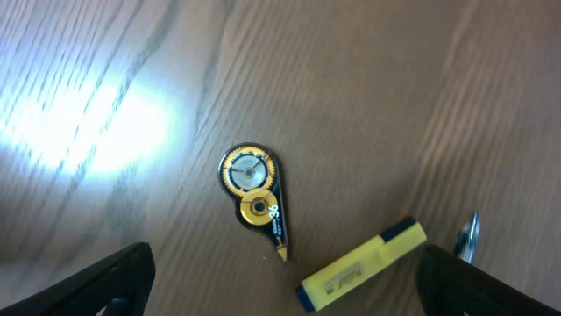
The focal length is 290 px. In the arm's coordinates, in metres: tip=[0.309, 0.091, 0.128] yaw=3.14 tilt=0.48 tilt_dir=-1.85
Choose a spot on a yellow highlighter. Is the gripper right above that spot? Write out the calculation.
Yellow highlighter: pixel (366, 260)
Where the gripper would land: (258, 201)
Error right in the image ≈ 0.088 m
Error up in the image ≈ -0.048 m
Image right, in the arm's axes = (cos(yaw), sin(yaw)) = (cos(3.14), sin(3.14)) = (-1.000, 0.002)
Image up, in the arm's axes = (-sin(yaw), cos(yaw)) = (-0.002, -1.000)
Move = error right * image right + error up * image up = 0.088 * (-1.000, 0.002) + (-0.048) * (-0.002, -1.000) = (-0.088, 0.048) m
New position = tip + move = (0.309, 0.091) + (-0.088, 0.048) = (0.221, 0.139) m
Length of the move = sqrt((-0.088)^2 + 0.048^2) = 0.100 m
Lined up (within 0.02 m)? 0.100 >= 0.02, so no
